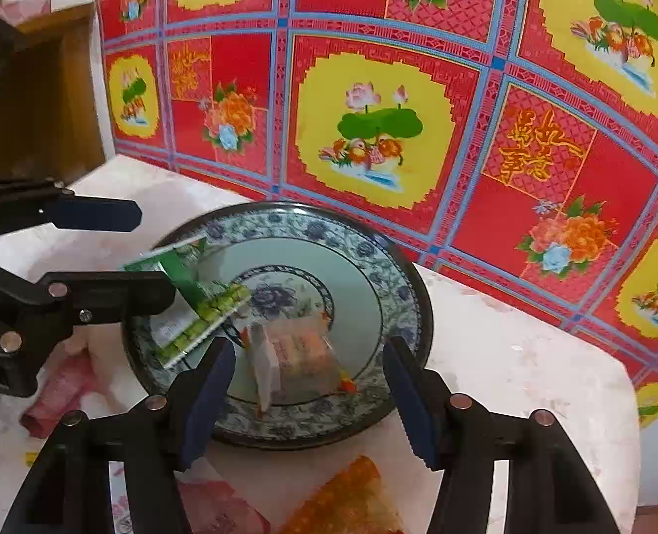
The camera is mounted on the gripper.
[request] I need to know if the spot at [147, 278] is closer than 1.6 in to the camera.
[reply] no
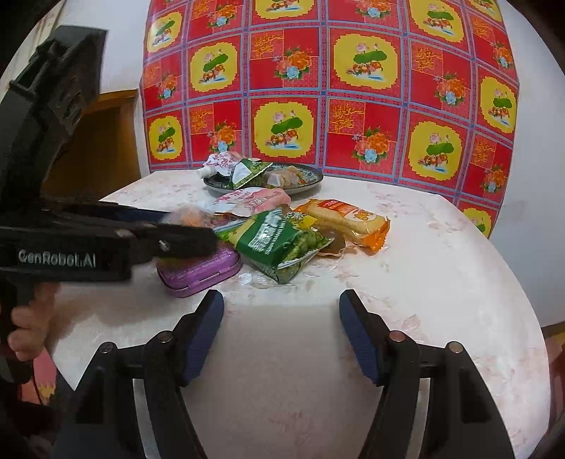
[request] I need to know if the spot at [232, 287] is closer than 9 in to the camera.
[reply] yes
